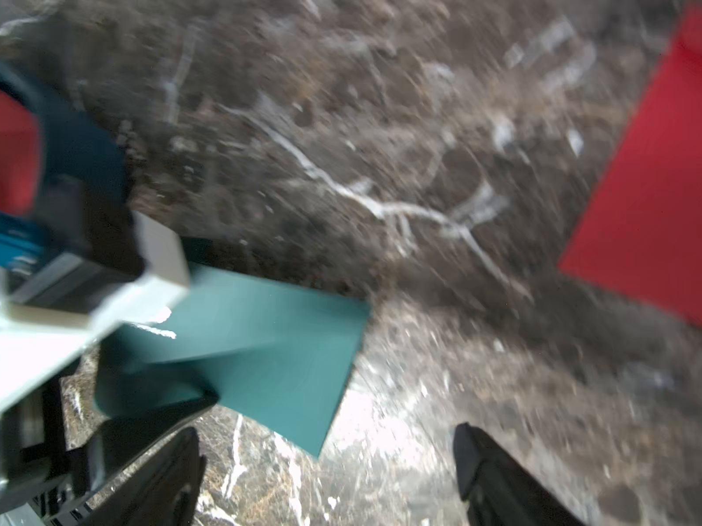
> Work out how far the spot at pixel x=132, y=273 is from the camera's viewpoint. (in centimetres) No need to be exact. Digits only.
9
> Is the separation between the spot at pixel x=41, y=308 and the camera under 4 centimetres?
No
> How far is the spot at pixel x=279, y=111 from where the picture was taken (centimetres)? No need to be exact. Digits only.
20
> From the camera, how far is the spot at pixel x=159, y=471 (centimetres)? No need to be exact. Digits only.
7
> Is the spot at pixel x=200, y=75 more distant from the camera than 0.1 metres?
Yes
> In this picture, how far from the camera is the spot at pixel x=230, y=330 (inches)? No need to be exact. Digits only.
6
